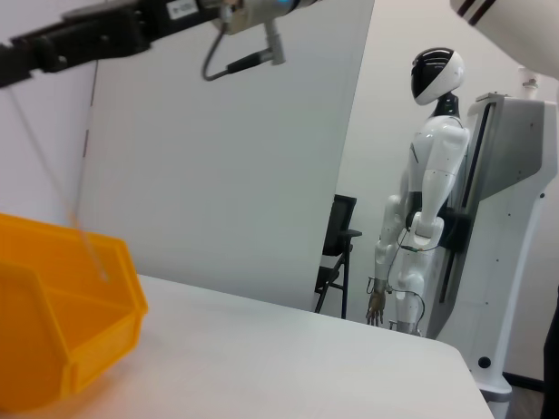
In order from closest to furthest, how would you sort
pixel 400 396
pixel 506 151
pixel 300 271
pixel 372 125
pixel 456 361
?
pixel 400 396 < pixel 456 361 < pixel 300 271 < pixel 506 151 < pixel 372 125

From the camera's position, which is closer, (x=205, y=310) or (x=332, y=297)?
(x=205, y=310)

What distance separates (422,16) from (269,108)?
2.118 metres

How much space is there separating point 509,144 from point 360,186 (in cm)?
95.2

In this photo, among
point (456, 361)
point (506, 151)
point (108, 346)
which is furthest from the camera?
point (506, 151)

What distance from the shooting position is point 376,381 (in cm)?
60.8

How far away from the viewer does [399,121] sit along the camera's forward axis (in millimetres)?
2730

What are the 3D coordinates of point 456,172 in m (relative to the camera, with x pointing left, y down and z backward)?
(-0.587, -0.122, -1.858)

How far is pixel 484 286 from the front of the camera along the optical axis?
1.981 metres

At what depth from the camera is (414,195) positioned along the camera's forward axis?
2009 mm

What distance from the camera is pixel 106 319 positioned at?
51.3cm

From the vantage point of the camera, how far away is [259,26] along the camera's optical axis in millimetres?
819

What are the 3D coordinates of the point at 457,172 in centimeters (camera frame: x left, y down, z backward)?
(-65.5, -13.5, -205.4)

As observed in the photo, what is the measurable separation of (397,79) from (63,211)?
2176 millimetres

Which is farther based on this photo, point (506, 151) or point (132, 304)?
point (506, 151)

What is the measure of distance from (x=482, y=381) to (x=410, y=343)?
1448 mm

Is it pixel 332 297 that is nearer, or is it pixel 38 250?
pixel 38 250

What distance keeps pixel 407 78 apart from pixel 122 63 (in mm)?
2093

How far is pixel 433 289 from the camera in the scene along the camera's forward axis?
2038 millimetres

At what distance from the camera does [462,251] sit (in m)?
1.991

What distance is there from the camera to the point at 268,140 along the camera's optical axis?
0.835 m

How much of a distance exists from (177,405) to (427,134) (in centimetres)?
164.0

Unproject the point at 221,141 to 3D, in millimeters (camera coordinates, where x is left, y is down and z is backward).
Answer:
(88, -105, -845)
